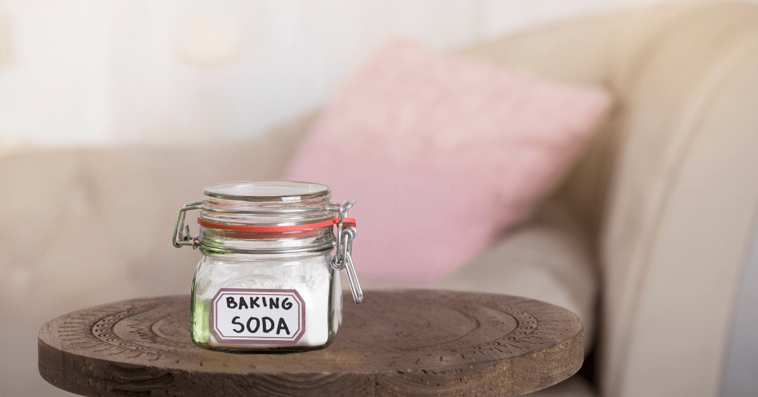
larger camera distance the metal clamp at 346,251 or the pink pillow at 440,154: The pink pillow
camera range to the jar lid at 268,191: 82 centimetres
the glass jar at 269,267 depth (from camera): 78 centimetres
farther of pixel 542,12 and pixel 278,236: Pixel 542,12
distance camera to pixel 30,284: 153 centimetres
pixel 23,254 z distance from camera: 156 centimetres
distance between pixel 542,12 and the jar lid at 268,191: 120 centimetres
